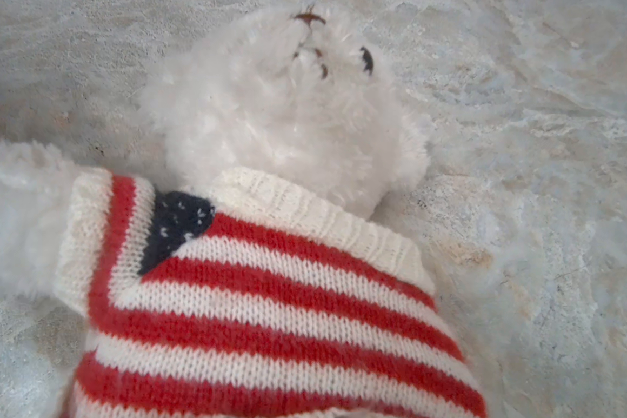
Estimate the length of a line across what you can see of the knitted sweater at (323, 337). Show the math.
Real size ≈ 13.4 cm
Endpoints: (88, 318), (457, 348)
Size in the image = √((457 - 88)² + (348 - 318)²) = 370 px
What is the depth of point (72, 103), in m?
0.255
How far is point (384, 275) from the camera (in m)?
0.140
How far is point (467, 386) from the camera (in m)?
0.133
